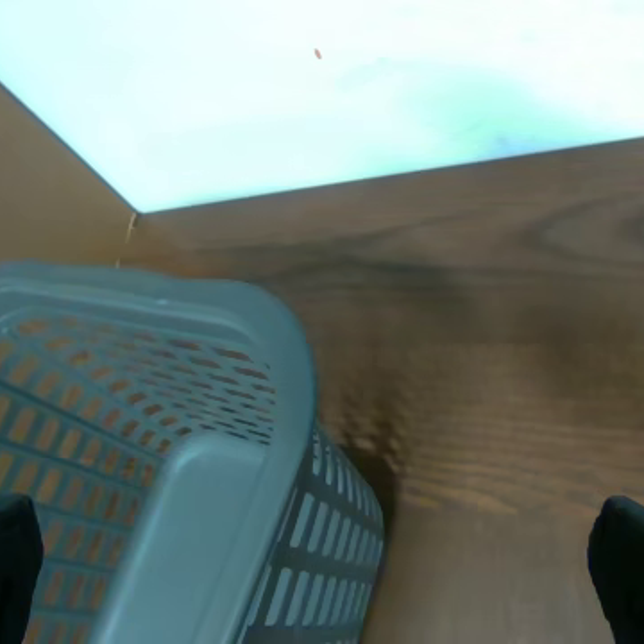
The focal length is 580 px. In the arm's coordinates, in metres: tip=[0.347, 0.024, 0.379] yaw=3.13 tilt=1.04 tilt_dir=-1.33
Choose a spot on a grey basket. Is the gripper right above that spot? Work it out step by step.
Grey basket: at (97, 390)
Where the gripper would land: (520, 633)
Error right in the image: about -0.287 m
Error up in the image: about 0.171 m
Image right, in the arm's axes = (cos(yaw), sin(yaw)) = (cos(3.13), sin(3.13)) = (-1.000, 0.012)
Image up, in the arm's axes = (-sin(yaw), cos(yaw)) = (-0.012, -1.000)
Move = error right * image right + error up * image up = -0.287 * (-1.000, 0.012) + 0.171 * (-0.012, -1.000) = (0.285, -0.174) m
Target = tip + move = (0.347, 0.024) + (0.285, -0.174) = (0.632, -0.150) m
Distance to move = sqrt(0.285^2 + (-0.174)^2) = 0.334 m
Lined up (within 0.02 m)? 0.334 >= 0.02, so no
